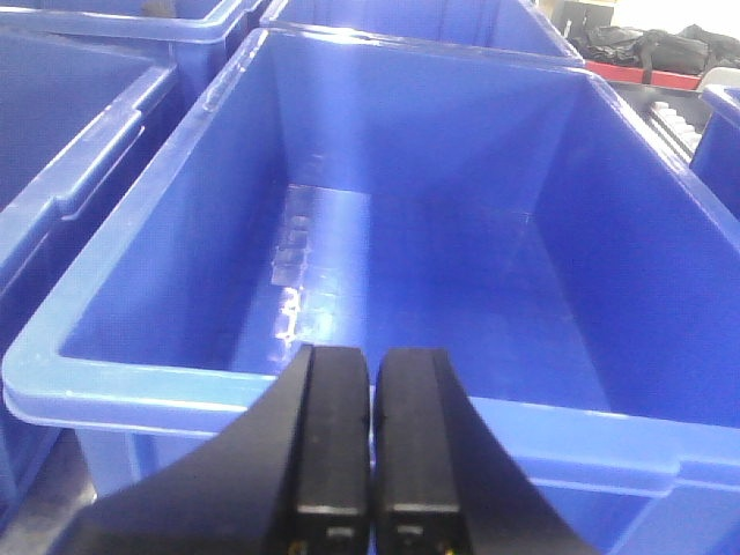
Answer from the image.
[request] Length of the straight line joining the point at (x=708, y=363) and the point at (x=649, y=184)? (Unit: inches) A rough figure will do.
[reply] 6 in
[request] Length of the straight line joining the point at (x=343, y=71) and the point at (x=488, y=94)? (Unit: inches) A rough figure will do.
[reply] 6 in
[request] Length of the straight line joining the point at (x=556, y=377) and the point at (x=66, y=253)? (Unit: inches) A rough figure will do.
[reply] 14 in
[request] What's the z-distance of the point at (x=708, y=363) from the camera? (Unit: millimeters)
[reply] It's 339 mm away.
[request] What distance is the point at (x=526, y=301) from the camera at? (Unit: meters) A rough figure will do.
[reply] The point at (x=526, y=301) sits about 0.53 m away.
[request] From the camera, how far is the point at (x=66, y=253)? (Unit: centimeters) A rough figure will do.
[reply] 31 cm or so.
